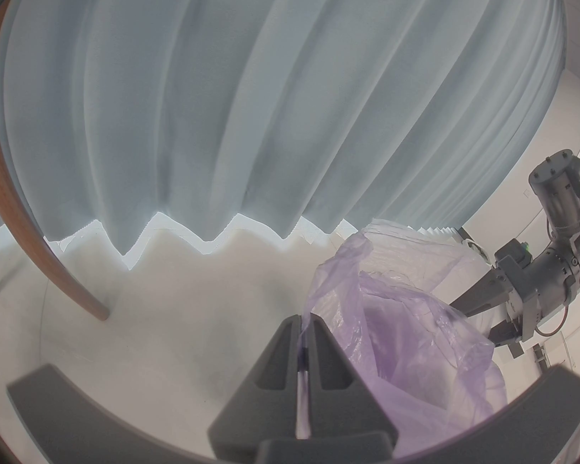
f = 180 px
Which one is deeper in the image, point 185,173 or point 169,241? point 169,241
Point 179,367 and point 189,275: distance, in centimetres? 18.1cm
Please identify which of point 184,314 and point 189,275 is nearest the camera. point 184,314
